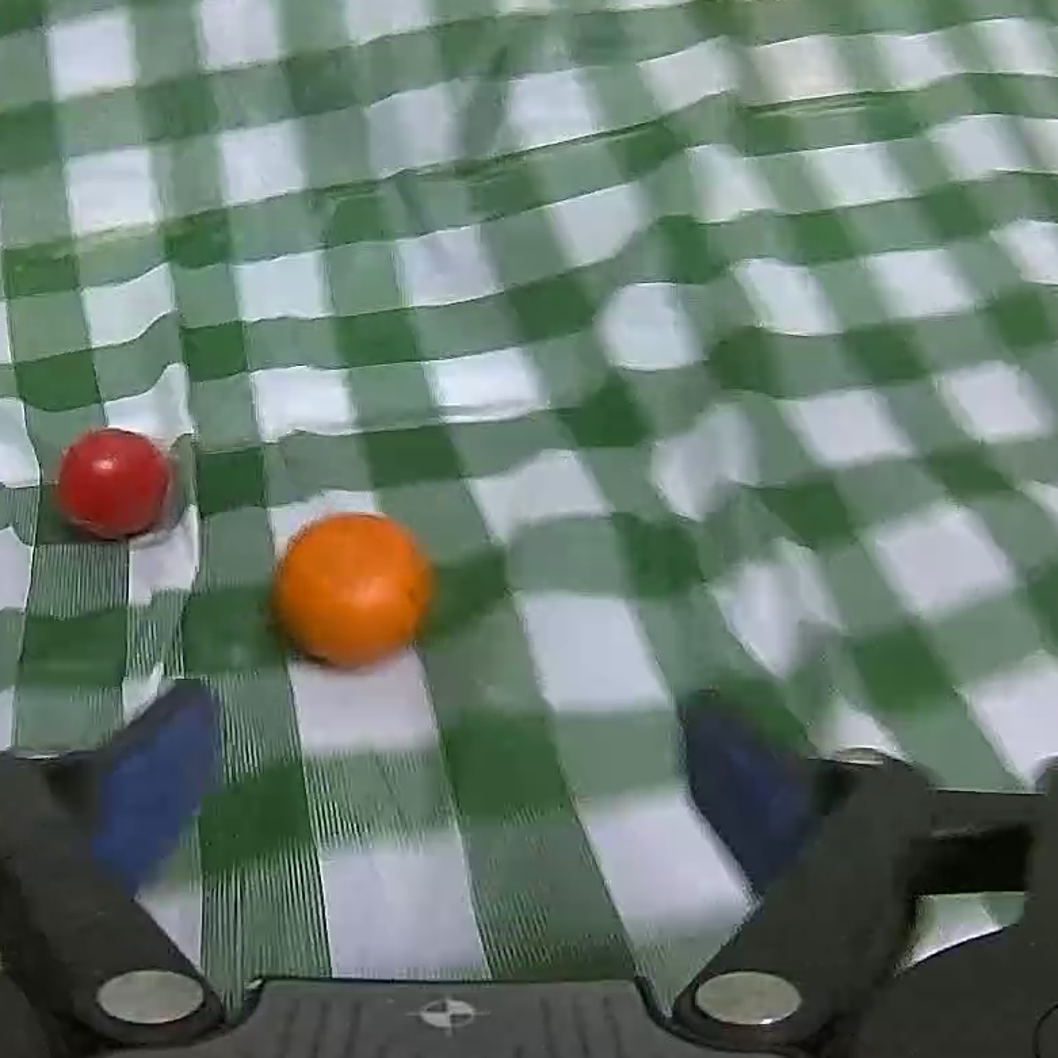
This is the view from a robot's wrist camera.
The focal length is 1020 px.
Which image half, left or right, should the arm drop a lid in so it shares a side with the small orange round fruit located at x=351, y=588?
Answer:
left
Does the right half of the photo contain more or less of the small red round fruit located at x=110, y=484 than the left half?
Answer:
less
If things can only be pushed leftward in the camera's view, which of the small red round fruit located at x=110, y=484 or the small orange round fruit located at x=351, y=588 should be pushed to widen the gap between them?
Answer:
the small red round fruit
